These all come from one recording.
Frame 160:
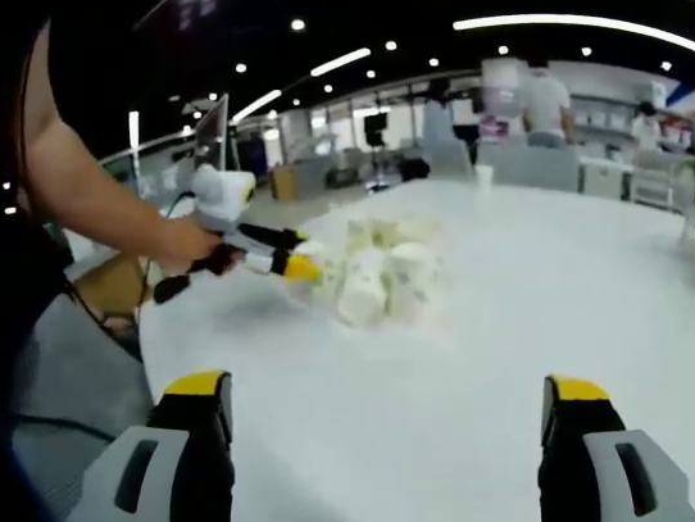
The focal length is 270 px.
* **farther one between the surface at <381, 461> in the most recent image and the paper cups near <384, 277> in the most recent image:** the paper cups near <384, 277> in the most recent image
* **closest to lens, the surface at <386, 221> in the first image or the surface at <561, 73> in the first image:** the surface at <386, 221> in the first image
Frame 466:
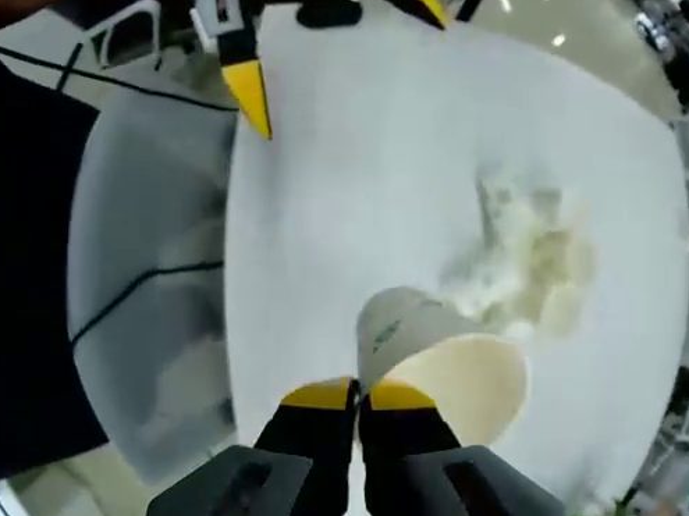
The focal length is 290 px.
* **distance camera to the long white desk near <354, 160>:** 13.9 inches
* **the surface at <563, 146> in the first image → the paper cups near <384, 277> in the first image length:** 91.5 inches
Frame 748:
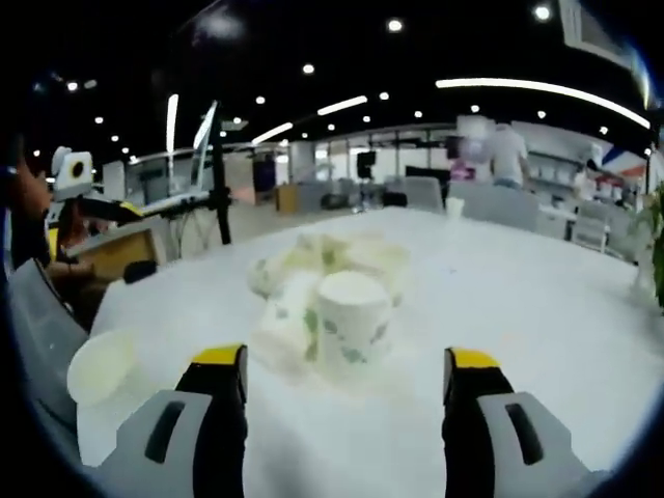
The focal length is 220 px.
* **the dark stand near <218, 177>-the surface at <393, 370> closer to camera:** the surface at <393, 370>
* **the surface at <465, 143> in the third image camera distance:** 91.1 inches
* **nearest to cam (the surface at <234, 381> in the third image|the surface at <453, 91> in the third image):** the surface at <234, 381> in the third image
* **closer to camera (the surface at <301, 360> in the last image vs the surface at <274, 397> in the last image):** the surface at <274, 397> in the last image
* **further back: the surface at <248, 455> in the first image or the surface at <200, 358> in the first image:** the surface at <200, 358> in the first image
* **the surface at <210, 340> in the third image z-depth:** 8.0 inches
